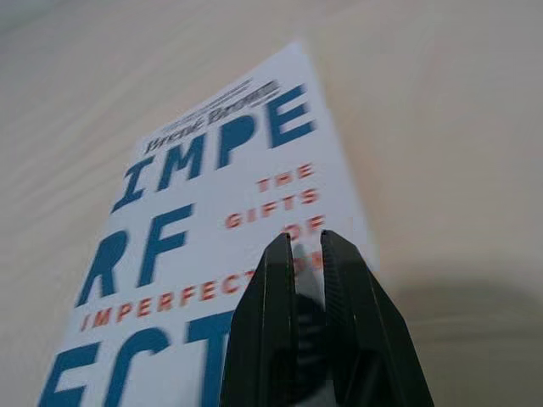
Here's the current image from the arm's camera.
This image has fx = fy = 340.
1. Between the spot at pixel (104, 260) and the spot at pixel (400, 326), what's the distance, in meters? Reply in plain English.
approx 0.135 m
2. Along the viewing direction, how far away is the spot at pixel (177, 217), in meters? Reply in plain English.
0.153 m or so.
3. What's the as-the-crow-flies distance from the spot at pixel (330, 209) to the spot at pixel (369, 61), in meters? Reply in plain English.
They're about 0.125 m apart.
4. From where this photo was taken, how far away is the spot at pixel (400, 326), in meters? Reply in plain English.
Depth: 0.071 m.
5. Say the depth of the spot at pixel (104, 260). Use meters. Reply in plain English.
Maybe 0.158 m.
